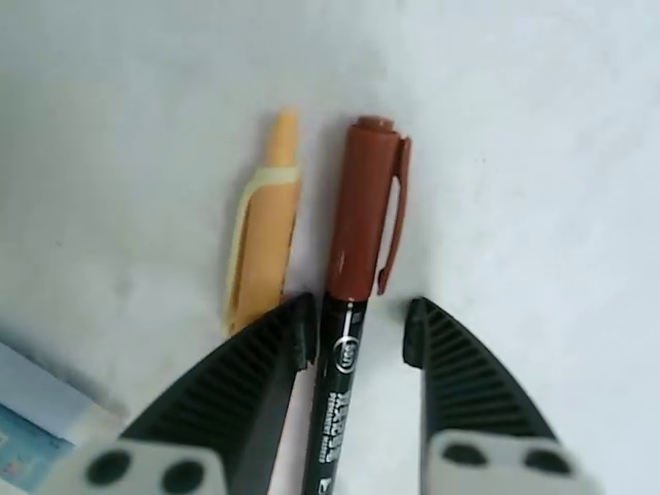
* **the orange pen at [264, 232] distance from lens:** 0.13 m
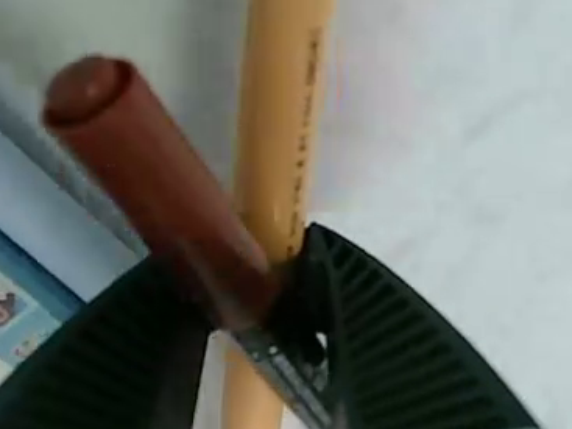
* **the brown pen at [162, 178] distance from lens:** 0.09 m
